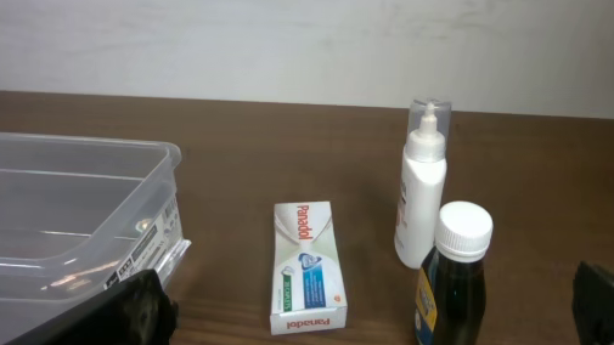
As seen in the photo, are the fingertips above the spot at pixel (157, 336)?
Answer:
Yes.
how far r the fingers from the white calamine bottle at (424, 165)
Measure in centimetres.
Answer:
19.9
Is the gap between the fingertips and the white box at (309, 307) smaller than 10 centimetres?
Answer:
No.
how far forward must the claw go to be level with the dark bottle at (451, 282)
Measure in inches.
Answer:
3.7
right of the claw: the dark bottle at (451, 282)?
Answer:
Yes.
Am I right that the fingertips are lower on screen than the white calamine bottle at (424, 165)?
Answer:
Yes.
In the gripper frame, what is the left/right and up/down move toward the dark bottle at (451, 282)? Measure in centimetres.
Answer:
5.4 to the right, 8.6 down
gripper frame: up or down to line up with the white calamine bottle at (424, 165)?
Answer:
down
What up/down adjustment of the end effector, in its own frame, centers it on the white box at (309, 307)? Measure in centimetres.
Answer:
13.7 down
